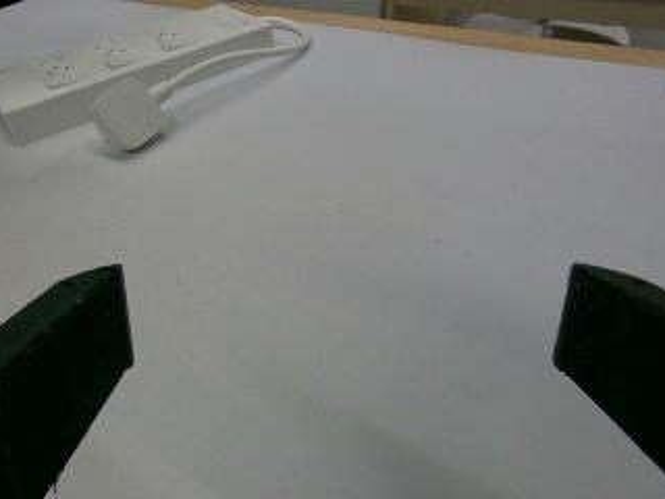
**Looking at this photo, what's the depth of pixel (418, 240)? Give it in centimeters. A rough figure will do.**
21

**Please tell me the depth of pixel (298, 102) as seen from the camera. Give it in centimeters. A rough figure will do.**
31

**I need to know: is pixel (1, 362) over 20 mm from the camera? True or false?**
true

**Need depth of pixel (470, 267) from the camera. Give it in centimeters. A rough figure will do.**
20

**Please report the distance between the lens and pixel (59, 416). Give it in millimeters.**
69

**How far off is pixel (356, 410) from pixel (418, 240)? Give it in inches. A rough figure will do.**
3

